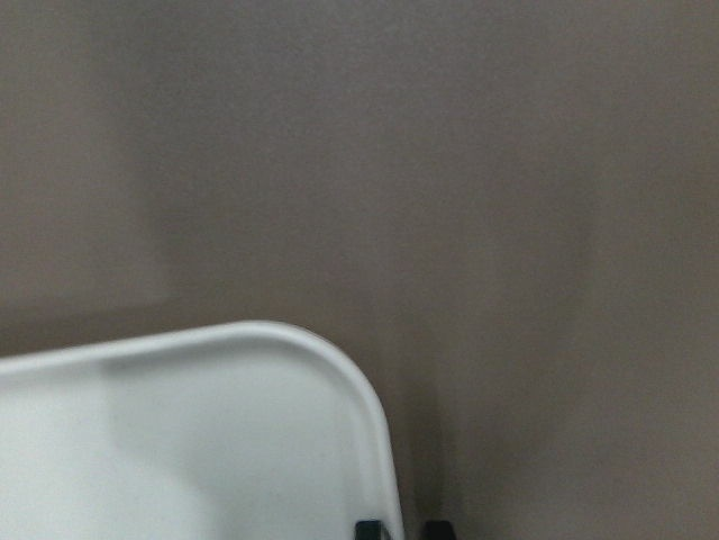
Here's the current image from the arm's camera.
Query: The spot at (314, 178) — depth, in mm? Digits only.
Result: 137
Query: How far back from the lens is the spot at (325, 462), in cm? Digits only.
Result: 14.9
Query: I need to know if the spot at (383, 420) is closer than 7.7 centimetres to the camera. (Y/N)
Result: N.
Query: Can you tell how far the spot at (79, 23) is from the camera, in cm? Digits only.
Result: 13.0
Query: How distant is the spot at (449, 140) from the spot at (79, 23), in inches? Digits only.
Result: 3.9
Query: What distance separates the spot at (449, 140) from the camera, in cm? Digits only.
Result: 13.6
